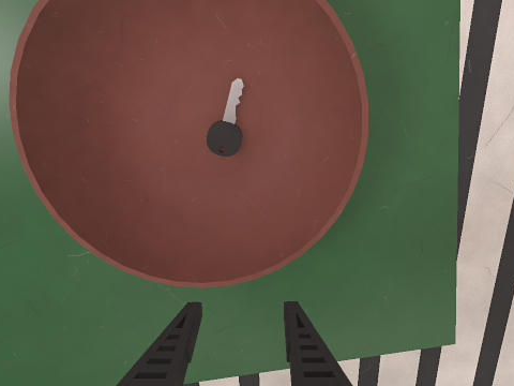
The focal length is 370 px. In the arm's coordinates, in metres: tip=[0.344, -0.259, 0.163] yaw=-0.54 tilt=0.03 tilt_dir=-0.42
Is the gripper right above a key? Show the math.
Key: at (227, 125)
Where the gripper would land: (246, 236)
Error right in the image ≈ -0.009 m
Error up in the image ≈ 0.061 m
Image right, in the arm's axes = (cos(yaw), sin(yaw)) = (cos(-0.54), sin(-0.54)) = (0.858, -0.514)
Image up, in the arm's axes = (-sin(yaw), cos(yaw)) = (0.514, 0.858)
Move = error right * image right + error up * image up = -0.009 * (0.858, -0.514) + 0.061 * (0.514, 0.858) = (0.024, 0.057) m
New position = tip + move = (0.344, -0.259) + (0.024, 0.057) = (0.368, -0.202) m
Distance to move = sqrt(0.024^2 + 0.057^2) = 0.062 m
Lined up (within 0.02 m)? 0.062 >= 0.02, so no
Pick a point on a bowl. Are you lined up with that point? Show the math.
Bowl: at (153, 112)
Where the gripper would land: (246, 236)
Error right in the image ≈ -0.050 m
Error up in the image ≈ 0.069 m
Image right, in the arm's axes = (cos(yaw), sin(yaw)) = (cos(-0.54), sin(-0.54)) = (0.858, -0.514)
Image up, in the arm's axes = (-sin(yaw), cos(yaw)) = (0.514, 0.858)
Move = error right * image right + error up * image up = -0.050 * (0.858, -0.514) + 0.069 * (0.514, 0.858) = (-0.007, 0.085) m
New position = tip + move = (0.344, -0.259) + (-0.007, 0.085) = (0.337, -0.174) m
Distance to move = sqrt((-0.007)^2 + 0.085^2) = 0.085 m
Lined up (within 0.02 m)? 0.085 >= 0.02, so no
